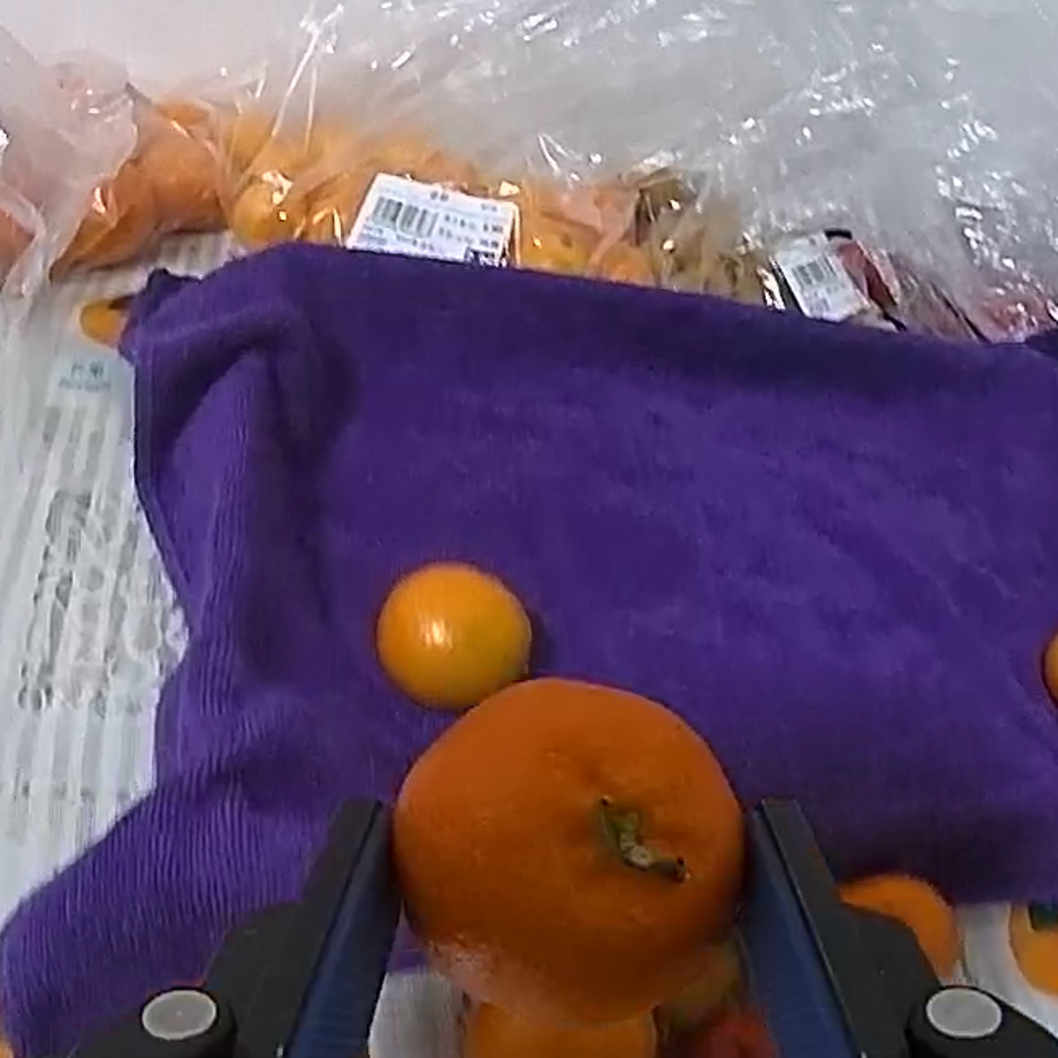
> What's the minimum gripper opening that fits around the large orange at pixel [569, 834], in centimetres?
3.9 centimetres
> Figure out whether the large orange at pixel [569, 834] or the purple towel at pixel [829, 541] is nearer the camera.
the large orange
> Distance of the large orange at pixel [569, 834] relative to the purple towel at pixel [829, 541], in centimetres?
23.4 centimetres
